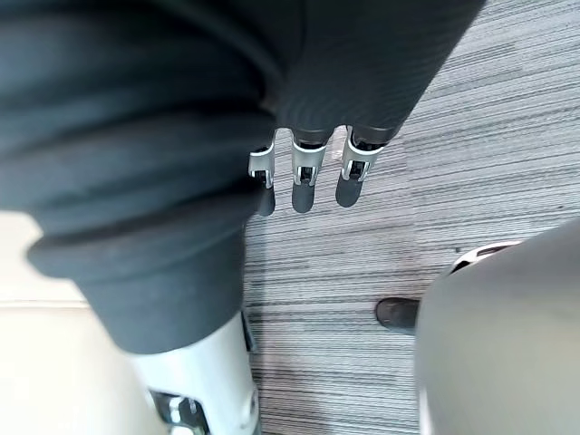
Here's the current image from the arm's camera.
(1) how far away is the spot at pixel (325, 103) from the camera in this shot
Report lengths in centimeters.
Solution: Estimated at 7.5cm.
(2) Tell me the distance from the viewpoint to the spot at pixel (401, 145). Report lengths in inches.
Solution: Approximately 22.7in.
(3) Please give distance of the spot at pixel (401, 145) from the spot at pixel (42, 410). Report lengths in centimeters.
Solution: That's roughly 69.0cm.
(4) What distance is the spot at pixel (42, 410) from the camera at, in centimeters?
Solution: 28.4cm.
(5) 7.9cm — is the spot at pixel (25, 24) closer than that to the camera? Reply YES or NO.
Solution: YES
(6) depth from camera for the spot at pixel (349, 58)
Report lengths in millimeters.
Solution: The camera is 59mm from the spot at pixel (349, 58).
